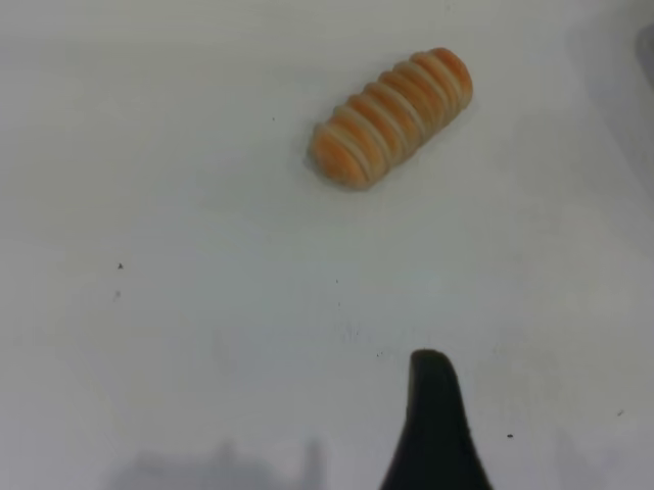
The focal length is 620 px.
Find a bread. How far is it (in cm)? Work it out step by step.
Position in the image: (393, 118)
Edge pixels: (320, 172), (464, 63)
Span in pixels = sqrt((464 - 320)^2 + (172 - 63)^2) = 181 px
Actual span: about 14.5 cm
Distance = focal length * actual span / span in pixels = 620 * 14.5 / 181 = 49.7 cm
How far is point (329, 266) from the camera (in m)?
0.461
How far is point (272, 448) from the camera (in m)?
0.413
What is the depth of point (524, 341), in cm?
46.3
